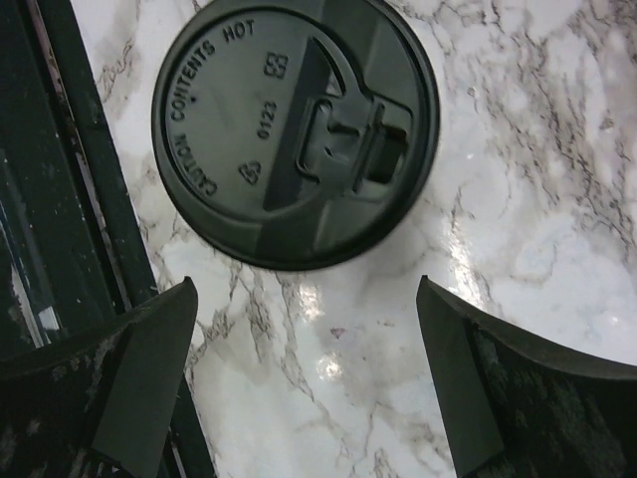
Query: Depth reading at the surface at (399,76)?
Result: About 10.6 centimeters.
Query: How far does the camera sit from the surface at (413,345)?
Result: Looks like 23.1 centimeters.
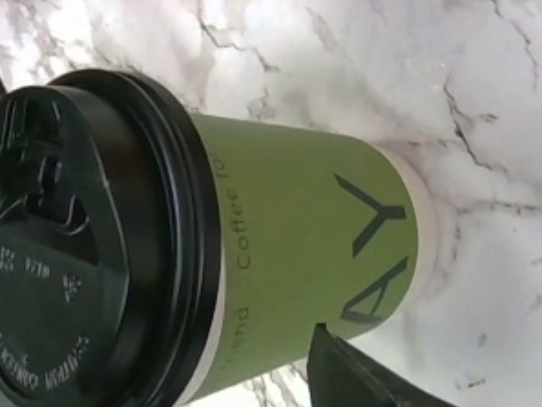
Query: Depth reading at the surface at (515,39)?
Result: About 21.2 centimeters.
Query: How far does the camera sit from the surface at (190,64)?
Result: Looks like 31.8 centimeters.
